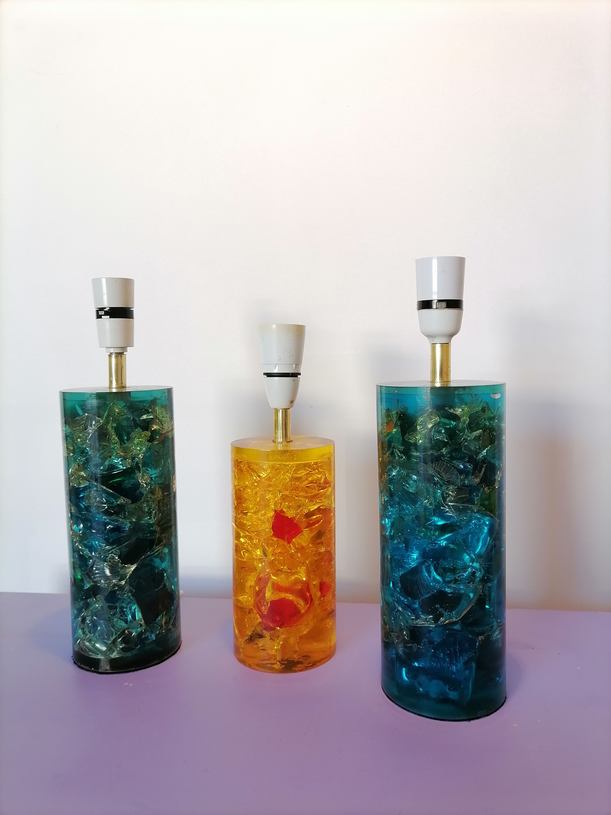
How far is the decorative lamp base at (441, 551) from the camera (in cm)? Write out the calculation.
Endpoints: (441, 387), (441, 719)
Physical span: about 27.3 cm
Apparent span = 719 - 387 = 332 px
Focal length: about 610 px
Distance from the camera = focal length * physical span / apparent span = 610 * 27.3 / 332 = 50.2 cm
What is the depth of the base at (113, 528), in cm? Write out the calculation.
Endpoints: (116, 391), (129, 670)
Physical span: about 26.6 cm
Apparent span = sqrt((129 - 116)^2 + (670 - 391)^2) = 279 px
Distance from the camera = focal length * physical span / apparent span = 610 * 26.6 / 279 = 58.2 cm
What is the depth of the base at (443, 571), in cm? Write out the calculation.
Endpoints: (454, 380), (456, 720)
Physical span: about 28.0 cm
Apparent span = sqrt((456 - 454)^2 + (720 - 380)^2) = 340 px
Distance from the camera = focal length * physical span / apparent span = 610 * 28.0 / 340 = 50.2 cm
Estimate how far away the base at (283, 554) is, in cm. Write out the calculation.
Endpoints: (292, 436), (293, 670)
Physical span: about 22.1 cm
Apparent span = sqrt((293 - 292)^2 + (670 - 436)^2) = 234 px
Distance from the camera = focal length * physical span / apparent span = 610 * 22.1 / 234 = 57.6 cm
